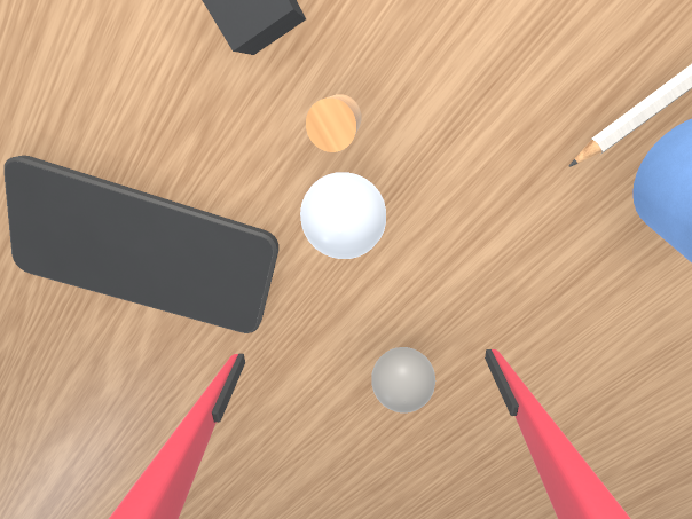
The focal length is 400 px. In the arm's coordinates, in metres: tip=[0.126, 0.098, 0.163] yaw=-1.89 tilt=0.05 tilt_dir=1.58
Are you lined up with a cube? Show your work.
Cube: at (249, 8)
Where the gripper would land: (372, 245)
Error right in the image: about -0.047 m
Error up in the image: about 0.109 m
Image right, in the arm's axes = (cos(yaw), sin(yaw)) = (cos(-1.89), sin(-1.89)) = (-0.314, -0.949)
Image up, in the arm's axes = (-sin(yaw), cos(yaw)) = (0.949, -0.314)
Move = error right * image right + error up * image up = -0.047 * (-0.314, -0.949) + 0.109 * (0.949, -0.314) = (0.118, 0.010) m
New position = tip + move = (0.126, 0.098) + (0.118, 0.010) = (0.244, 0.108) m
Length of the move = sqrt(0.118^2 + 0.010^2) = 0.118 m
Lined up (within 0.02 m)? 0.118 >= 0.02, so no
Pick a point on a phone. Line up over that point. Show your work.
Phone: at (136, 245)
Where the gripper would land: (372, 245)
Error right in the image: about -0.132 m
Error up in the image: about 0.003 m
Image right, in the arm's axes = (cos(yaw), sin(yaw)) = (cos(-1.89), sin(-1.89)) = (-0.314, -0.949)
Image up, in the arm's axes = (-sin(yaw), cos(yaw)) = (0.949, -0.314)
Move = error right * image right + error up * image up = -0.132 * (-0.314, -0.949) + 0.003 * (0.949, -0.314) = (0.044, 0.124) m
New position = tip + move = (0.126, 0.098) + (0.044, 0.124) = (0.170, 0.222) m
Length of the move = sqrt(0.044^2 + 0.124^2) = 0.132 m
Lined up before the move (within 0.02 m)? 0.132 >= 0.02, so no
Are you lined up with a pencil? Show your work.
Pencil: at (675, 87)
Where the gripper would land: (372, 245)
Error right in the image: about 0.138 m
Error up in the image: about 0.080 m
Image right, in the arm's axes = (cos(yaw), sin(yaw)) = (cos(-1.89), sin(-1.89)) = (-0.314, -0.949)
Image up, in the arm's axes = (-sin(yaw), cos(yaw)) = (0.949, -0.314)
Move = error right * image right + error up * image up = 0.138 * (-0.314, -0.949) + 0.080 * (0.949, -0.314) = (0.033, -0.156) m
New position = tip + move = (0.126, 0.098) + (0.033, -0.156) = (0.159, -0.058) m
Length of the move = sqrt(0.033^2 + (-0.156)^2) = 0.159 m
Lined up (within 0.02 m)? 0.159 >= 0.02, so no
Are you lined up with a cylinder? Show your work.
Cylinder: at (333, 123)
Where the gripper would land: (372, 245)
Error right in the image: about -0.014 m
Error up in the image: about 0.069 m
Image right, in the arm's axes = (cos(yaw), sin(yaw)) = (cos(-1.89), sin(-1.89)) = (-0.314, -0.949)
Image up, in the arm's axes = (-sin(yaw), cos(yaw)) = (0.949, -0.314)
Move = error right * image right + error up * image up = -0.014 * (-0.314, -0.949) + 0.069 * (0.949, -0.314) = (0.070, -0.008) m
New position = tip + move = (0.126, 0.098) + (0.070, -0.008) = (0.196, 0.090) m
Length of the move = sqrt(0.070^2 + (-0.008)^2) = 0.070 m
Lined up (within 0.02 m)? 0.070 >= 0.02, so no
